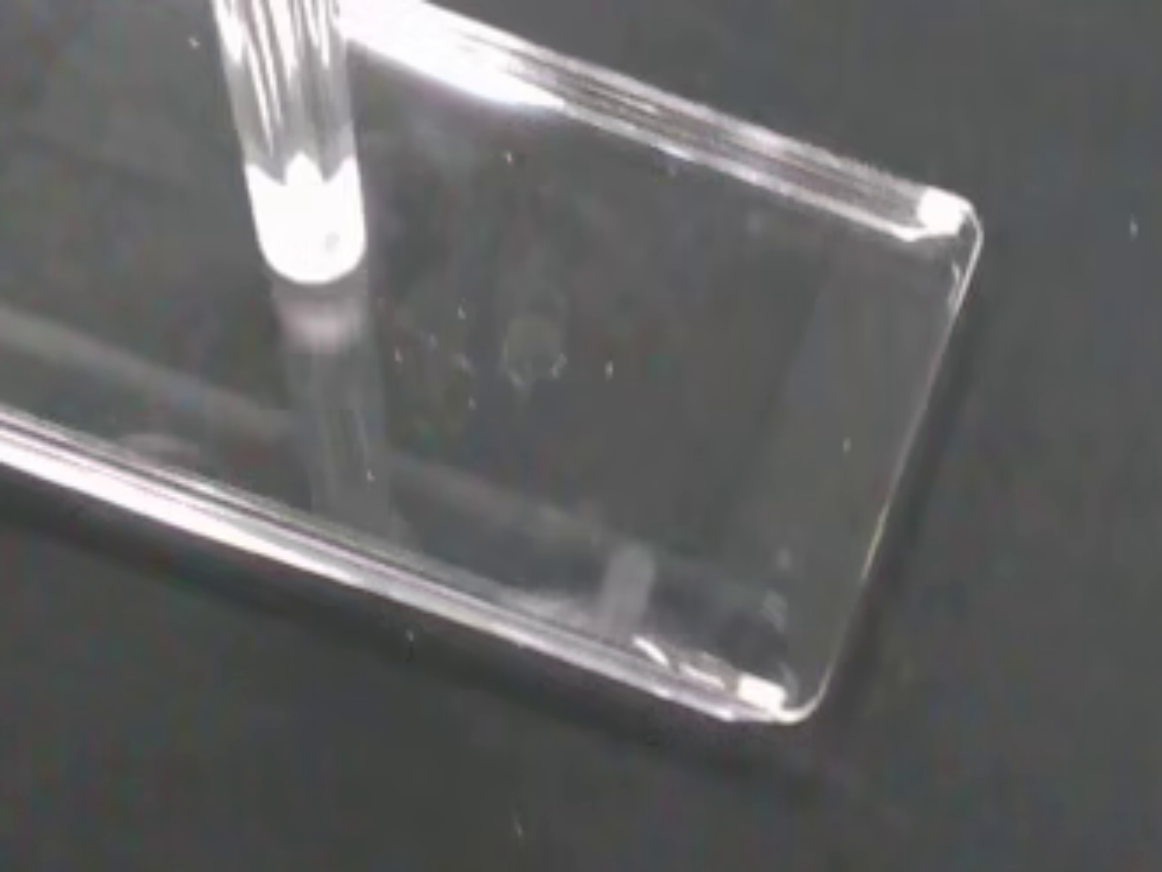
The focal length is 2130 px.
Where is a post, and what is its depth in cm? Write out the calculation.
Position in the image: (274, 33)
Endpoints: (222, 58), (344, 44)
Span in the image = √((344 - 222)² + (58 - 44)²) = 123 px
Physical span ≈ 1.6 cm
Distance from the camera = focal length × physical span / span in the image = 2130 × 1.6 / 123 = 27.7 cm
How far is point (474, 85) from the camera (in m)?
0.36
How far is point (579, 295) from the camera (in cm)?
34.6
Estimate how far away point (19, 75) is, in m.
0.35
